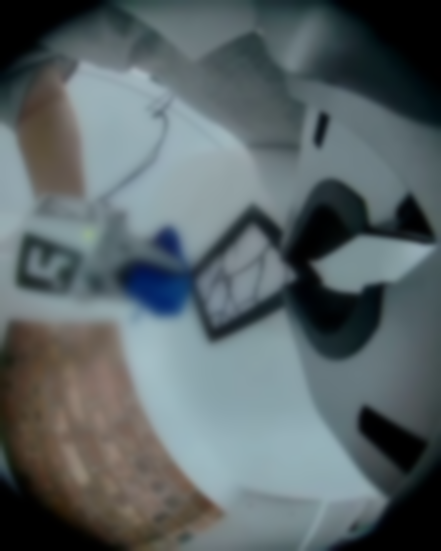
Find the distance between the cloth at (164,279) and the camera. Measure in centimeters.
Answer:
15.2 centimetres
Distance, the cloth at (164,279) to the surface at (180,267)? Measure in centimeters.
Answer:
3.0 centimetres
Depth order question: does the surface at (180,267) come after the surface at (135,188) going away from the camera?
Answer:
no
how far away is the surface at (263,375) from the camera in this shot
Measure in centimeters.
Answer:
12.2 centimetres
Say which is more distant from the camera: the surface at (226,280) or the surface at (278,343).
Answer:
the surface at (226,280)
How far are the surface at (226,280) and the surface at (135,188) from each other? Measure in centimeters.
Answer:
56.6 centimetres
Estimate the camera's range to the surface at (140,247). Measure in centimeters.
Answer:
12.8 centimetres
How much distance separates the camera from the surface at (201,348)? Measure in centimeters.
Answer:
19.3 centimetres
